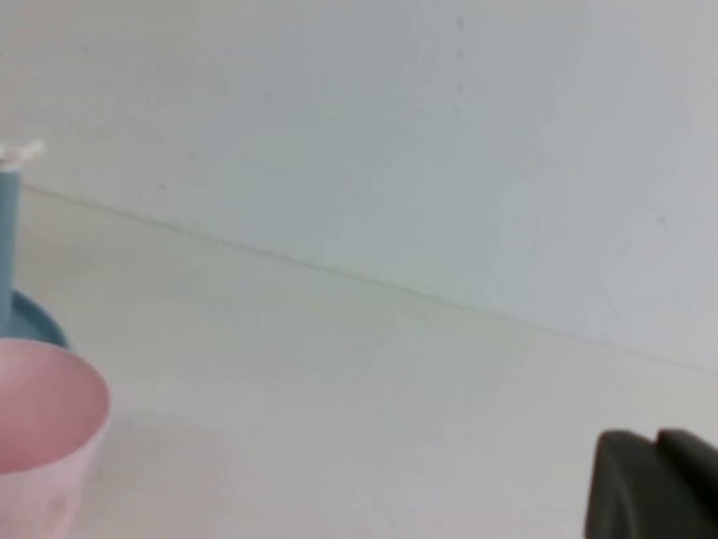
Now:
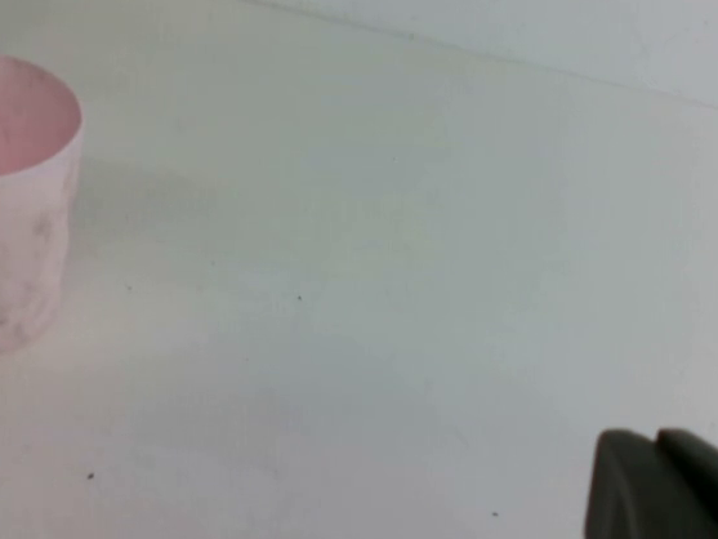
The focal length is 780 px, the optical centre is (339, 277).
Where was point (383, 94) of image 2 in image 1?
[377, 352]
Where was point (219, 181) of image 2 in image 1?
[220, 435]
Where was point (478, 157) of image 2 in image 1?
[461, 421]
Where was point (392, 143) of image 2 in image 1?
[382, 402]
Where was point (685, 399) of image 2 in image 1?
out of view
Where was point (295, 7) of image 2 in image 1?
[306, 264]
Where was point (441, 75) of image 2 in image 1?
[432, 335]
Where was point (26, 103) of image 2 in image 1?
[61, 385]
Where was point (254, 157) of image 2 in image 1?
[254, 412]
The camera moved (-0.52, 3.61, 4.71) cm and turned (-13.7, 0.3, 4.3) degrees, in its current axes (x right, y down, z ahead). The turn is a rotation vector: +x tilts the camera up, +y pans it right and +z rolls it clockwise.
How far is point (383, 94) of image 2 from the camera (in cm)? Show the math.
In image 1: (377, 352)
Lens distortion: small
With the camera's turn undone = (377, 352) rotated by (13.7, -0.3, -4.3) degrees = (372, 162)
Shift in y = 162 − 94 = 68 px
Pixels from centre = 162 − 277 = -115 px
Depth = (focal length × move down − pixels from centre × move ahead) ÷ shift = (780 × 3.61 − (-115) × 4.71) ÷ 68 = (2815.8 − (-541.65)) ÷ 68 = 3357.45 ÷ 68 = 49.4 cm
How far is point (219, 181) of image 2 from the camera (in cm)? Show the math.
In image 1: (220, 435)
Lens distortion: small
With the camera's turn undone = (220, 435) rotated by (13.7, -0.3, -4.3) degrees = (223, 255)
Shift in y = 255 − 181 = 74 px
Pixels from centre = 255 − 277 = -22 px
Depth = (focal length × move down − pixels from centre × move ahead) ÷ shift = (780 × 3.61 − (-22) × 4.71) ÷ 74 = (2815.8 − (-103.62)) ÷ 74 = 2919.42 ÷ 74 = 39.5 cm
